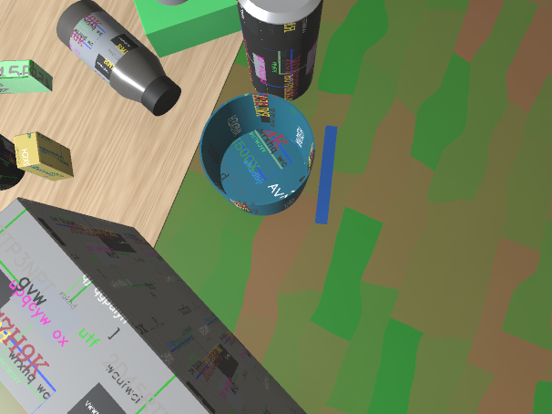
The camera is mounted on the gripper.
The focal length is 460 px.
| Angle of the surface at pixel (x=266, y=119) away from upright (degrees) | 2 |
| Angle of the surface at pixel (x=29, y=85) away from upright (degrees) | 0 |
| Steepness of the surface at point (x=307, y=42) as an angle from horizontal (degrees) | 90 |
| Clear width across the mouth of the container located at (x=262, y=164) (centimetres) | 7.3 |
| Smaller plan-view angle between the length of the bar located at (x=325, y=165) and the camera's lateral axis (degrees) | 83 |
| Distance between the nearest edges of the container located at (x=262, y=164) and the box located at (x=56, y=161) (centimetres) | 11.6 |
